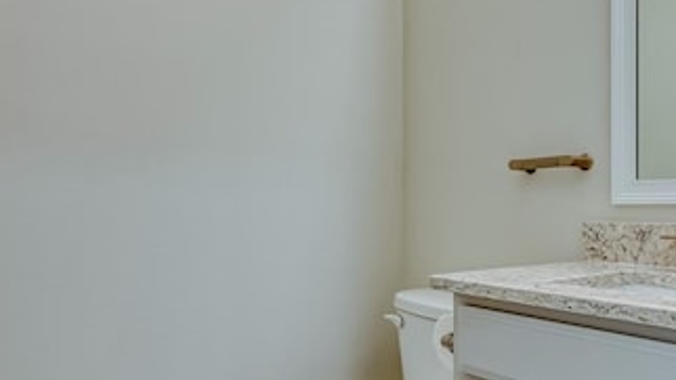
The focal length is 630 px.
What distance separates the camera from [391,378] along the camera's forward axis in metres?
2.08

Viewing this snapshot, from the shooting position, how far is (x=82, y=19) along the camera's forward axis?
5.03 feet

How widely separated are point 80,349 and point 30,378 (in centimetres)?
12

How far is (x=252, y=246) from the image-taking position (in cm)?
178

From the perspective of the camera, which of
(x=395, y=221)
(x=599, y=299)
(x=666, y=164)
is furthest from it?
(x=395, y=221)

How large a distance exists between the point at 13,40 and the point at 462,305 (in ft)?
3.74

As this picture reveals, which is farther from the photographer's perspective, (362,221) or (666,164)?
(362,221)

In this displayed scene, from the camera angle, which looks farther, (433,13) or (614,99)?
(433,13)

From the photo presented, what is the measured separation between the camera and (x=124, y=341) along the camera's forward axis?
5.11 feet

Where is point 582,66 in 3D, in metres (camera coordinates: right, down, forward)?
(0.61, -0.31, 1.57)

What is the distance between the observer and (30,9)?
1463 millimetres

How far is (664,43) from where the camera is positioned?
146cm

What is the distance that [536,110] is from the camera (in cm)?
168

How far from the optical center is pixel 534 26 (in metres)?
1.70

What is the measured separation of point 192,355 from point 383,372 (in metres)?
0.69

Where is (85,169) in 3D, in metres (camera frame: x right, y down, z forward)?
(-0.60, -0.05, 1.52)

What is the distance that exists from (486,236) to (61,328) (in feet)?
3.78

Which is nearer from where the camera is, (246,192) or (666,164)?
(666,164)

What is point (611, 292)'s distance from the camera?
1008 millimetres

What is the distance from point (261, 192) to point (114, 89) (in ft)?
1.57

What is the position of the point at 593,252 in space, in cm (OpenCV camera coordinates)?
(62, 16, 150)

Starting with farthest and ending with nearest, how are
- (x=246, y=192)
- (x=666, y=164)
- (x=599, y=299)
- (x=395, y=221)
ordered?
(x=395, y=221), (x=246, y=192), (x=666, y=164), (x=599, y=299)

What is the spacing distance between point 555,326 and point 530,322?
49 mm
